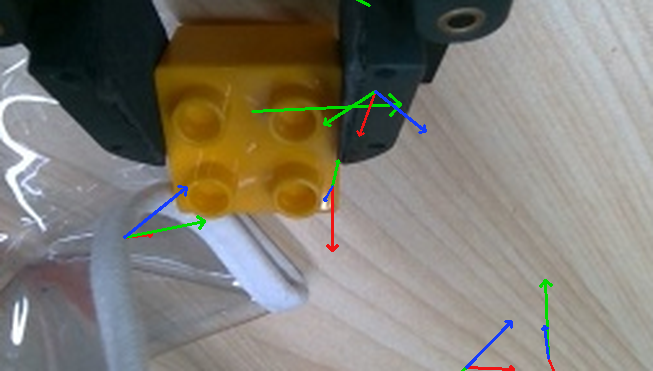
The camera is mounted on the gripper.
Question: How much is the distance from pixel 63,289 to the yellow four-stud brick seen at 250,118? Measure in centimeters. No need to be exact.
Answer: ~9 cm.

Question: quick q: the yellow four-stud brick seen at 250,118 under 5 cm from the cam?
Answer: No.

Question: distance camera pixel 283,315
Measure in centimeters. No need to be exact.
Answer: ~16 cm.

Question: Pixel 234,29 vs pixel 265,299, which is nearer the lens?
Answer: Pixel 234,29.

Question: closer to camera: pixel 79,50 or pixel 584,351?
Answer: Pixel 79,50.

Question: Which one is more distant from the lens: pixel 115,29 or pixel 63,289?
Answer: Pixel 63,289.

